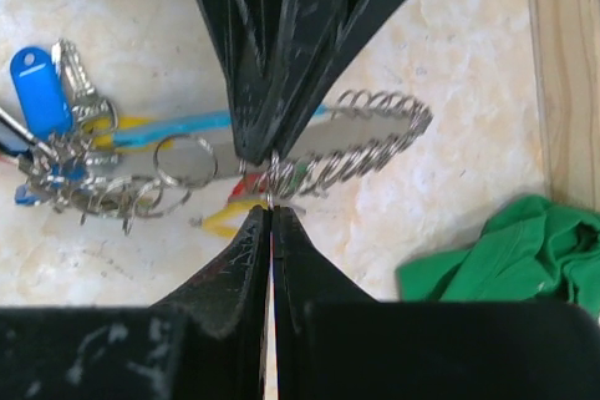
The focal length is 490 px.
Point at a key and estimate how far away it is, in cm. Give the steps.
Location: (90, 106)
Endpoints: (58, 41), (96, 117)
Size in the image = √((96 - 58)² + (117 - 41)²) = 85 px
True size ≈ 4.3 cm
Distance = focal length × true size / size in the image = 490 × 4.3 / 85 = 24.8 cm
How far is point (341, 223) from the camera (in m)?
0.339
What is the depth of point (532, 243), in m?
0.359
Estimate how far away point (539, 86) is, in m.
0.411
